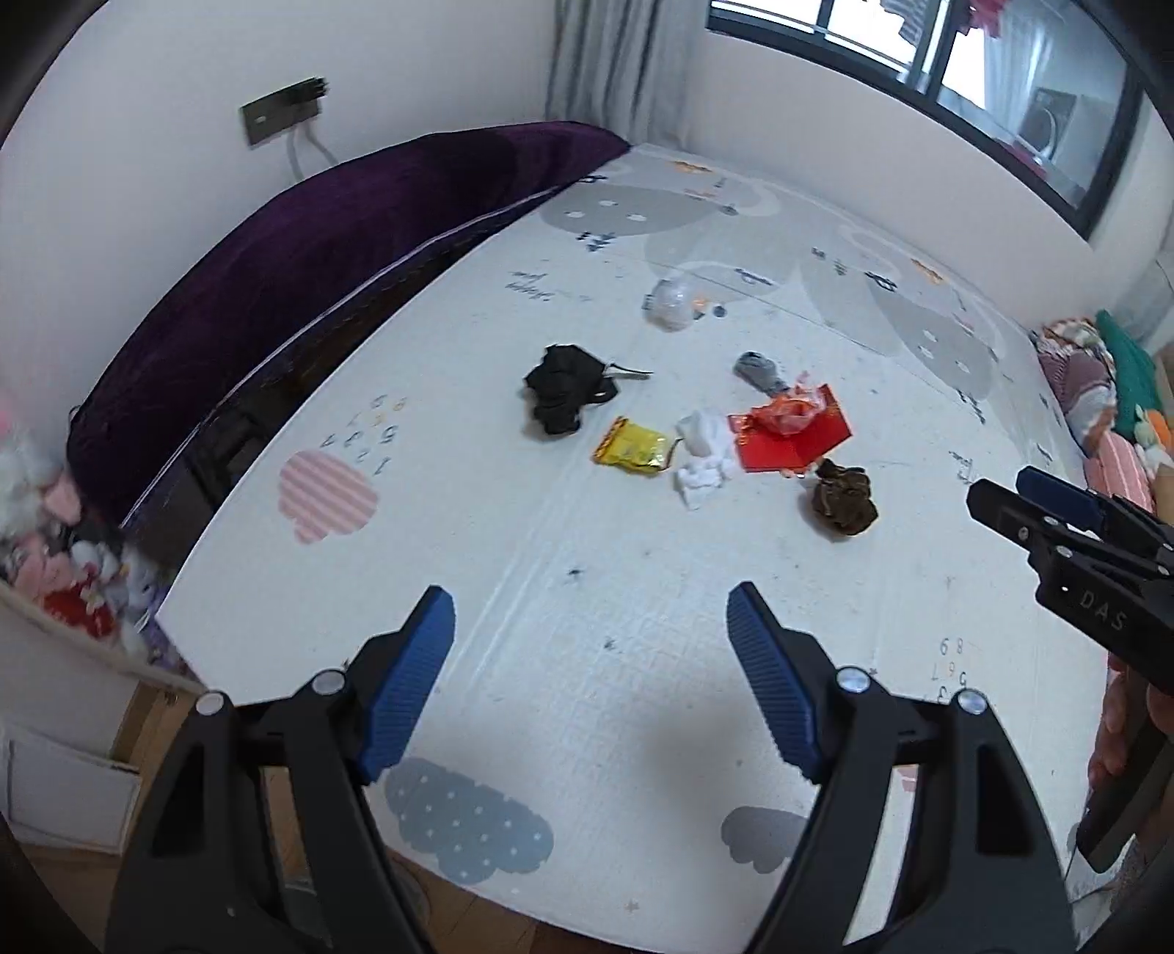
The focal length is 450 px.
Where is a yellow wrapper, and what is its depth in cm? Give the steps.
Pixel: (633, 448)
Edges: (604, 437), (667, 464)
Apparent size = sqrt((667 - 604)**2 + (464 - 437)**2) = 69 px
True size ~ 7.6 cm
Depth = focal length * true size / apparent size = 450 * 7.6 / 69 = 49.6 cm
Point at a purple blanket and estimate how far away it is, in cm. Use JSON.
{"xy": [360, 220], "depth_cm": 56.0}
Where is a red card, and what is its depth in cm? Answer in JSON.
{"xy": [764, 452], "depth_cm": 52.8}
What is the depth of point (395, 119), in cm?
69.1
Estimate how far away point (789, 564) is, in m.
0.453
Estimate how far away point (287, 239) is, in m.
0.497
